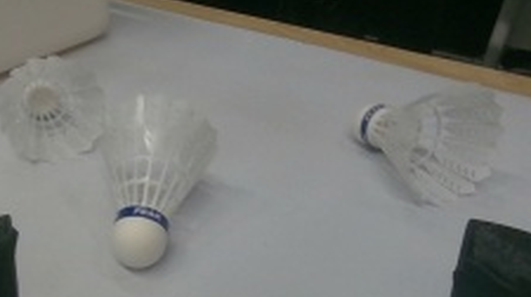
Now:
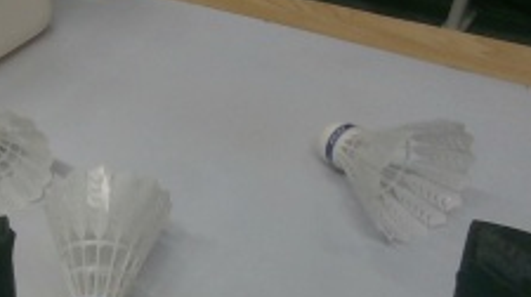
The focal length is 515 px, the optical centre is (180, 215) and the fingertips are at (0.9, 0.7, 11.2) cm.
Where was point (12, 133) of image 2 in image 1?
[71, 93]
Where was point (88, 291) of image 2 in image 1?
[137, 200]
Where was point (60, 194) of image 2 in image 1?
[118, 118]
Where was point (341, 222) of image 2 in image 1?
[374, 189]
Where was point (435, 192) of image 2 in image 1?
[464, 164]
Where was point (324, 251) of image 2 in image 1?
[358, 208]
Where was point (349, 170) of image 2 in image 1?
[383, 147]
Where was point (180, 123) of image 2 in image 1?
[224, 108]
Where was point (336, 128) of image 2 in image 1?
[368, 110]
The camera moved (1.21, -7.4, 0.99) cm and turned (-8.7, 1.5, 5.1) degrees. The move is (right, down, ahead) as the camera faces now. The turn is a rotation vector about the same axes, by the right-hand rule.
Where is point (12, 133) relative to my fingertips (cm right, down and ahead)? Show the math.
In image 1: (71, 93)
Lens distortion: small
Corrected for the turn = (71, 93) rotated by (8.7, -1.5, -5.1) degrees = (37, 17)
Shift in y = 17 - 133 = -116 px
Pixels from centre = 17 - 215 = -198 px
Depth = (focal length * move down - pixels from centre * move ahead) / shift = (515 * (-7.4) - (-198) * 0.99) / (-116) = (-3811 - (-196.02)) / (-116) = -3614.98 / (-116) = 31.2 cm
Right of the camera = (x - centre x) * depth / focal length = (12 - 180) * 31.2 / 515 = -10.2 cm
Down from the camera = (y - centre y) * depth / focal length = (133 - 215) * 31.2 / 515 = -5.0 cm
From the fingertips = (right, down, depth) - fingertips = (-10.2, -5.0, 31.2) - (0.9, 0.7, 11.2) = (-11.1, -5.7, 20.0) cm
Would the fingertips close on that exact spot? no
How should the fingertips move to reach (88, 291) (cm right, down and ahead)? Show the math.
In image 1: (137, 200)
Lens distortion: small
Corrected for the turn = (137, 200) rotated by (8.7, -1.5, -5.1) degrees = (118, 125)
Shift in y = 125 - 291 = -166 px
Pixels from centre = 125 - 215 = -90 px
Depth = (focal length * move down - pixels from centre * move ahead) / shift = (515 * (-7.4) - (-90) * 0.99) / (-166) = (-3811 - (-89.1)) / (-166) = -3721.9 / (-166) = 22.4 cm
Right of the camera = (x - centre x) * depth / focal length = (88 - 180) * 22.4 / 515 = -4.0 cm
Down from the camera = (y - centre y) * depth / focal length = (291 - 215) * 22.4 / 515 = 3.3 cm
From the fingertips = (right, down, depth) - fingertips = (-4.0, 3.3, 22.4) - (0.9, 0.7, 11.2) = (-4.9, 2.6, 11.2) cm
Would the fingertips close on that exact spot? no
